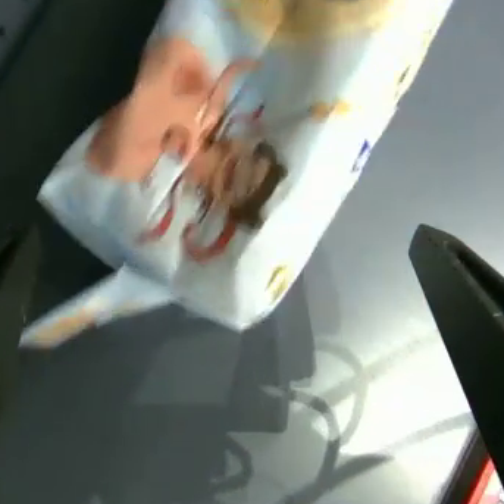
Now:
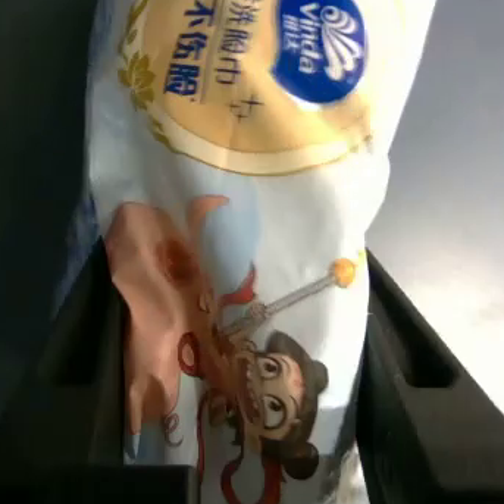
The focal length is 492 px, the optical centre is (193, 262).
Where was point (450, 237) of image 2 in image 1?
[461, 189]
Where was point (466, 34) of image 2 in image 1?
[490, 29]
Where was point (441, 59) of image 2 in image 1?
[467, 48]
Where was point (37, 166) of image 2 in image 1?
hidden
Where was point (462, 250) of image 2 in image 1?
[470, 200]
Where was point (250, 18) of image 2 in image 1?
out of view
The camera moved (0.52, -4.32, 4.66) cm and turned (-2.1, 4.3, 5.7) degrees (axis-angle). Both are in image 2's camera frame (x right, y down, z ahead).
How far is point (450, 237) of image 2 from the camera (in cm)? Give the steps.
Same point in image 1: (461, 189)
Lens distortion: small
With the camera's turn undone = (461, 189) rotated by (2.1, -4.3, -5.7) degrees = (408, 150)
Disparity in y = 150 - 237 = -87 px
Pixels from centre = 150 - 262 = -112 px
Depth = (focal length * move down - pixels from centre * move ahead) / disparity = (492 * (-4.32) - (-112) * 4.66) / (-87) = (-2125.44 - (-521.92)) / (-87) = -1603.52 / (-87) = 18.4 cm
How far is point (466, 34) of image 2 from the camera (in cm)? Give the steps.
Same point in image 1: (490, 29)
Lens distortion: small
With the camera's turn undone = (490, 29) rotated by (2.1, -4.3, -5.7) degrees = (422, -10)
Disparity in x = 422 - 466 = -44 px
Pixels from centre = 422 - 193 = 229 px
Depth = (focal length * move right - pixels from centre * move ahead) / disparity = (492 * 0.52 - 229 * 4.66) / (-44) = (255.84 - 1067.14) / (-44) = -811.3 / (-44) = 18.4 cm
